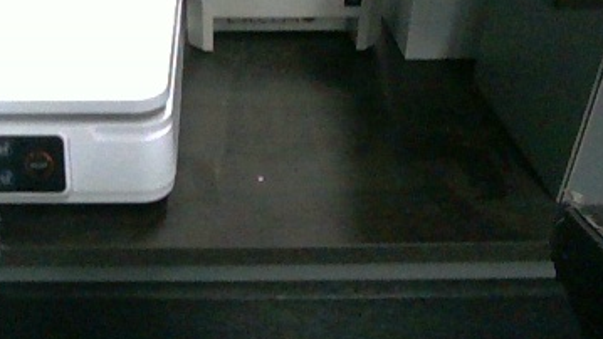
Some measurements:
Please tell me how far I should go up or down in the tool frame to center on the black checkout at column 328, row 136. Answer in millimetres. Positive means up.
-222

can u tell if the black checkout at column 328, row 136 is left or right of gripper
right

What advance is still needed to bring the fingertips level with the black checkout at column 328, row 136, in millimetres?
343

